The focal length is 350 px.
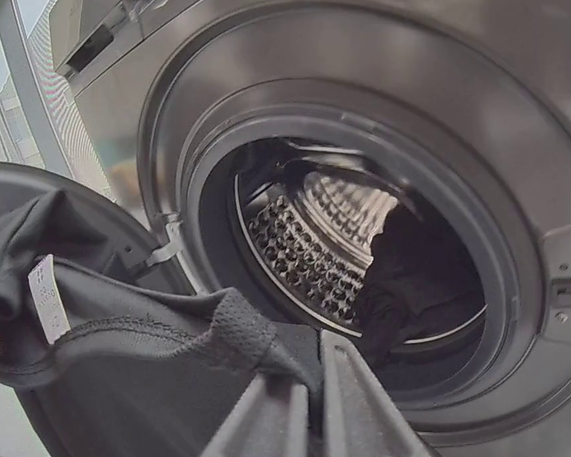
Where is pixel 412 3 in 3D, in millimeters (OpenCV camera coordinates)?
(64, -110, 143)

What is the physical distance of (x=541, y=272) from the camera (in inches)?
7.55

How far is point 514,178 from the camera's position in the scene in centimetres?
17.2

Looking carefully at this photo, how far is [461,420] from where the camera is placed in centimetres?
31.3

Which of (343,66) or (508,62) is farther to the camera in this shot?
(343,66)

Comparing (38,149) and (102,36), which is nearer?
(102,36)

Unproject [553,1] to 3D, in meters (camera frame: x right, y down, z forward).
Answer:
(0.121, -0.096, 0.108)

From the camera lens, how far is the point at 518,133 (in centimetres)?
15.5

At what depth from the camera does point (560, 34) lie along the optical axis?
114 mm

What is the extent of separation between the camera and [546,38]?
4.68 inches

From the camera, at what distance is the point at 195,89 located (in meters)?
0.270

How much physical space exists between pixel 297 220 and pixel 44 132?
2.356 m

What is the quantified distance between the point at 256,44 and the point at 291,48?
1.10 inches

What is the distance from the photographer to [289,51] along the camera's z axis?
206mm

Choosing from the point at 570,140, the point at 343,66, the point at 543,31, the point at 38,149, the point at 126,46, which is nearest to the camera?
the point at 543,31

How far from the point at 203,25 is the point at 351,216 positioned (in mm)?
477

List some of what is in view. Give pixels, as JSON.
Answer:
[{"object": "cloth", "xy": [103, 361]}]

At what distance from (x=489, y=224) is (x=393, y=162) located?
70 mm
